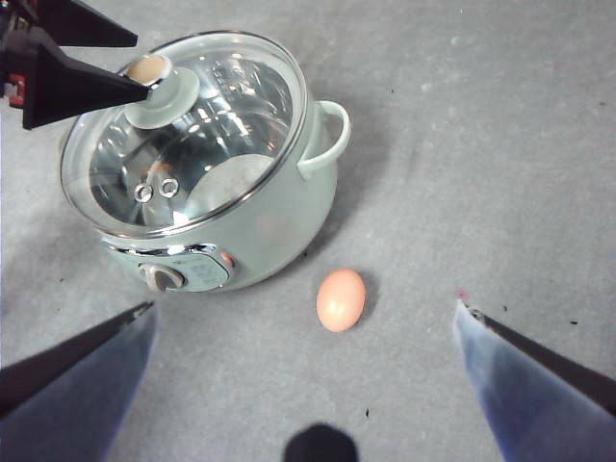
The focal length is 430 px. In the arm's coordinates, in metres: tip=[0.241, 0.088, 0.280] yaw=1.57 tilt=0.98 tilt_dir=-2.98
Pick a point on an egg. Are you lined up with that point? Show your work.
Egg: pixel (341, 298)
Going straight down, the gripper lands at: (387, 441)
Gap right in the picture ≈ -0.028 m
Gap up in the picture ≈ 0.108 m
Picture right, in the arm's axes = (cos(yaw), sin(yaw)) = (cos(1.57), sin(1.57)) = (0.001, 1.000)
Picture up, in the arm's axes = (-sin(yaw), cos(yaw)) = (-1.000, 0.001)
Move = gap right * picture right + gap up * picture up = -0.028 * (0.001, 1.000) + 0.108 * (-1.000, 0.001) = (-0.108, -0.028) m
Goal = tip + move = (0.241, 0.088) + (-0.108, -0.028) = (0.133, 0.060) m
Length of the move = sqrt((-0.108)^2 + (-0.028)^2) = 0.112 m
Lined up (within 0.02 m)? 0.112 >= 0.02, so no
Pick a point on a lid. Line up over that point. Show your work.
Lid: pixel (155, 166)
Going straight down, the gripper lands at: (387, 441)
Gap right in the picture ≈ -0.218 m
Gap up in the picture ≈ 0.261 m
Picture right, in the arm's axes = (cos(yaw), sin(yaw)) = (cos(1.57), sin(1.57)) = (0.001, 1.000)
Picture up, in the arm's axes = (-sin(yaw), cos(yaw)) = (-1.000, 0.001)
Move = gap right * picture right + gap up * picture up = -0.218 * (0.001, 1.000) + 0.261 * (-1.000, 0.001) = (-0.261, -0.218) m
Goal = tip + move = (0.241, 0.088) + (-0.261, -0.218) = (-0.020, -0.130) m
Length of the move = sqrt((-0.261)^2 + (-0.218)^2) = 0.340 m
Lined up before the move (within 0.02 m)? 0.340 >= 0.02, so no
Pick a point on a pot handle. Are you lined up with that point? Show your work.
Pot handle: pixel (306, 166)
Going straight down, the gripper lands at: (387, 441)
Gap right in the picture ≈ -0.040 m
Gap up in the picture ≈ 0.190 m
Picture right, in the arm's axes = (cos(yaw), sin(yaw)) = (cos(1.57), sin(1.57)) = (0.001, 1.000)
Picture up, in the arm's axes = (-sin(yaw), cos(yaw)) = (-1.000, 0.001)
Move = gap right * picture right + gap up * picture up = -0.040 * (0.001, 1.000) + 0.190 * (-1.000, 0.001) = (-0.190, -0.040) m
Goal = tip + move = (0.241, 0.088) + (-0.190, -0.040) = (0.051, 0.048) m
Length of the move = sqrt((-0.190)^2 + (-0.040)^2) = 0.194 m
Lined up (within 0.02 m)? 0.194 >= 0.02, so no
